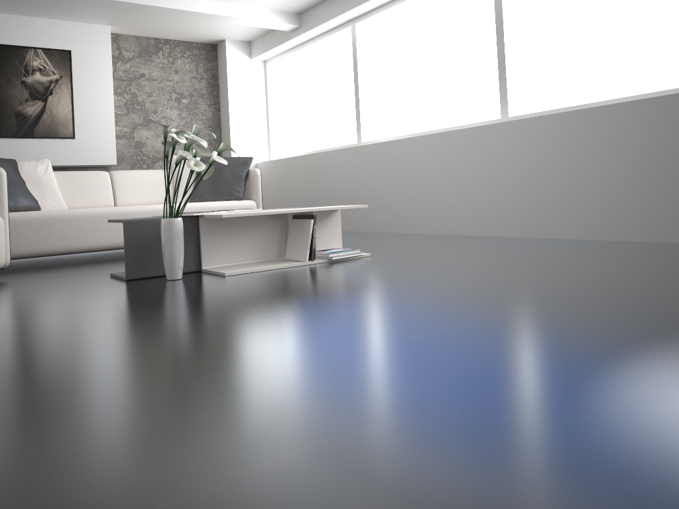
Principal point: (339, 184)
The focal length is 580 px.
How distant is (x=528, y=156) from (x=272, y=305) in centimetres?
276

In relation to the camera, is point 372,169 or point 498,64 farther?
point 372,169

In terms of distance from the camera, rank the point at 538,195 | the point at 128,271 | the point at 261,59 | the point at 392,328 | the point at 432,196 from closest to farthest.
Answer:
the point at 392,328 → the point at 128,271 → the point at 538,195 → the point at 432,196 → the point at 261,59

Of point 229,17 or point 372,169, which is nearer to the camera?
point 372,169

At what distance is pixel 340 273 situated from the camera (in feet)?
9.40

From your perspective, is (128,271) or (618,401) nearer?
(618,401)

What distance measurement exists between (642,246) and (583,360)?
94.9 inches

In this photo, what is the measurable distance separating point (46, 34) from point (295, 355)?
247 inches

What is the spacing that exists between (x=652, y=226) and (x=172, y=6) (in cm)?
477

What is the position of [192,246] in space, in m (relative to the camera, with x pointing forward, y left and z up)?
(3.22, 0.81, -0.34)

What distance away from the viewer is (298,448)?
35.3 inches

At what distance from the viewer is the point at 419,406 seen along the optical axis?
104cm

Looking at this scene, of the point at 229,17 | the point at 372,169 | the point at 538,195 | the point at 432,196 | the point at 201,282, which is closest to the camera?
the point at 201,282

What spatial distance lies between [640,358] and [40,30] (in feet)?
22.3

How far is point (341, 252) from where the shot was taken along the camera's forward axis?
11.2 feet

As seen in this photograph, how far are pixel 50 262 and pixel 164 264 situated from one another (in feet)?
6.14

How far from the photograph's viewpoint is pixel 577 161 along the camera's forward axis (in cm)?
391

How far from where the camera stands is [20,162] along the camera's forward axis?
4.63m

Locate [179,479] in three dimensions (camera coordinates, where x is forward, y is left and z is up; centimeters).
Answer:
(82, 22, -41)

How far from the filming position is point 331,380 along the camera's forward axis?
1.22 metres

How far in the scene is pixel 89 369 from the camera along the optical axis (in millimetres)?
1396

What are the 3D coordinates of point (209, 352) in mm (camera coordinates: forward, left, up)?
(1491, 331, -430)

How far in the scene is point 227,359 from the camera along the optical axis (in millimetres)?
1420
